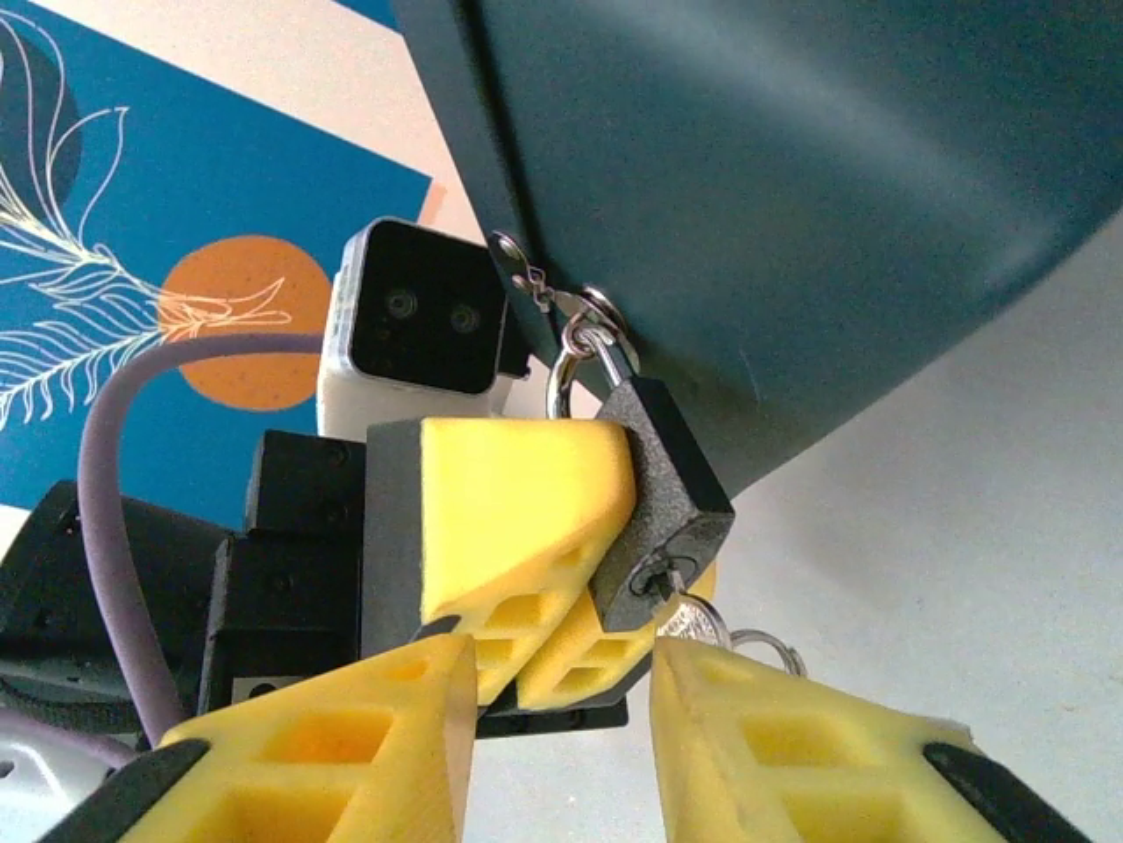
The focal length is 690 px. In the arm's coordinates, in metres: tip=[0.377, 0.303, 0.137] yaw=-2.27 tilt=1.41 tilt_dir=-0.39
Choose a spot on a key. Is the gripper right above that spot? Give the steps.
Key: pixel (702, 619)
Where the gripper would land: right of the picture
Gap right in the picture ≈ -0.010 m
Gap up in the picture ≈ 0.021 m
Picture right, in the arm's axes = (cos(yaw), sin(yaw)) = (cos(-2.27), sin(-2.27)) = (-0.644, -0.765)
Picture up, in the arm's axes = (-sin(yaw), cos(yaw)) = (0.765, -0.644)
Move = gap right × picture right + gap up × picture up = -0.010 × (-0.644, -0.765) + 0.021 × (0.765, -0.644) = (0.023, -0.006) m
Target = tip + move = (0.377, 0.303) + (0.023, -0.006) = (0.400, 0.297) m
Distance to move = √(0.023² + (-0.006)²) = 0.024 m
Lined up (within 0.02 m)? 0.024 ≥ 0.02, so no
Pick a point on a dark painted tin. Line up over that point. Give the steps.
Dark painted tin: pixel (790, 211)
Where the gripper would land: right of the picture
Gap right in the picture ≈ 0.061 m (as if seen from straight overhead; perspective puts the point's pixel left of the landing spot)
Gap up in the picture ≈ 0.020 m
Picture right, in the arm's axes = (cos(yaw), sin(yaw)) = (cos(-2.27), sin(-2.27)) = (-0.644, -0.765)
Picture up, in the arm's axes = (-sin(yaw), cos(yaw)) = (0.765, -0.644)
Move = gap right × picture right + gap up × picture up = 0.061 × (-0.644, -0.765) + 0.020 × (0.765, -0.644) = (-0.024, -0.060) m
Target = tip + move = (0.377, 0.303) + (-0.024, -0.060) = (0.353, 0.243) m
Distance to move = √((-0.024)² + (-0.060)²) = 0.065 m
Lined up already (within 0.02 m)? 0.065 ≥ 0.02, so no
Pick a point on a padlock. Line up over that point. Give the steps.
Padlock: pixel (667, 501)
Where the gripper would land: right of the picture
Gap right in the picture ≈ 0.017 m (as if seen from straight overhead; perspective puts the point's pixel left of the landing spot)
Gap up in the picture ≈ 0.020 m
Picture right, in the arm's axes = (cos(yaw), sin(yaw)) = (cos(-2.27), sin(-2.27)) = (-0.644, -0.765)
Picture up, in the arm's axes = (-sin(yaw), cos(yaw)) = (0.765, -0.644)
Move = gap right × picture right + gap up × picture up = 0.017 × (-0.644, -0.765) + 0.020 × (0.765, -0.644) = (0.004, -0.026) m
Target = tip + move = (0.377, 0.303) + (0.004, -0.026) = (0.381, 0.277) m
Distance to move = √(0.004² + (-0.026)²) = 0.026 m
Lined up already (within 0.02 m)? 0.026 ≥ 0.02, so no
